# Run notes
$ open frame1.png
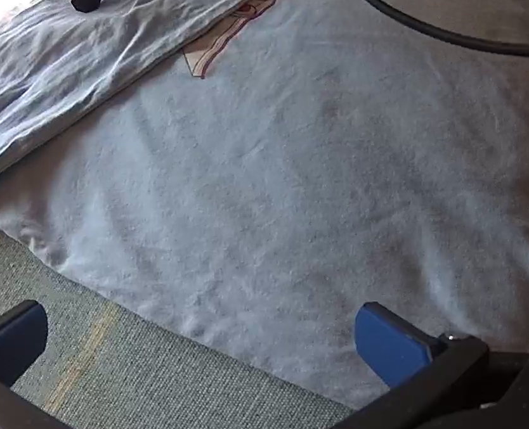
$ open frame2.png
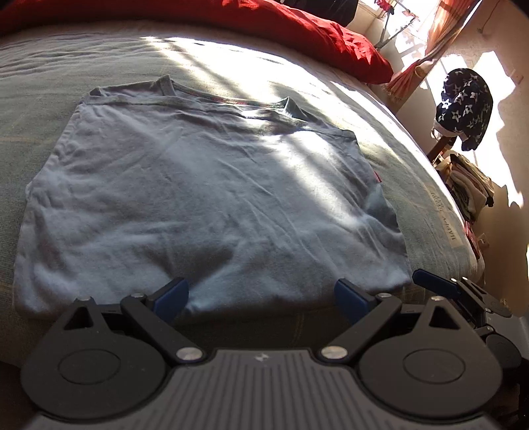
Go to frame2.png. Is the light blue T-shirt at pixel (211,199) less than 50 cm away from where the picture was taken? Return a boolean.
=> true
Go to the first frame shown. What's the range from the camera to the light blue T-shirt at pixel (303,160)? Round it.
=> It's 22 cm away.
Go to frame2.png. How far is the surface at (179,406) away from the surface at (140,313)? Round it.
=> Somewhere around 5 cm.
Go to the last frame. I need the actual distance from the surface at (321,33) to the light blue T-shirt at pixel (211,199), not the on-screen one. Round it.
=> Somewhere around 87 cm.
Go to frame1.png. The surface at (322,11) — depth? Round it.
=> The depth is 25 cm.
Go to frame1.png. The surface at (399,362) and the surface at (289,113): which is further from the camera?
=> The farther one is the surface at (289,113).
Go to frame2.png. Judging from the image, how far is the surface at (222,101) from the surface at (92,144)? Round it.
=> It comes to 18 cm.
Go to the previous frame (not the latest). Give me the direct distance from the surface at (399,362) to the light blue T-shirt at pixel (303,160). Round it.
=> Close to 12 cm.
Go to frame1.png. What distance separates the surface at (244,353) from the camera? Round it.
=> The depth is 19 cm.
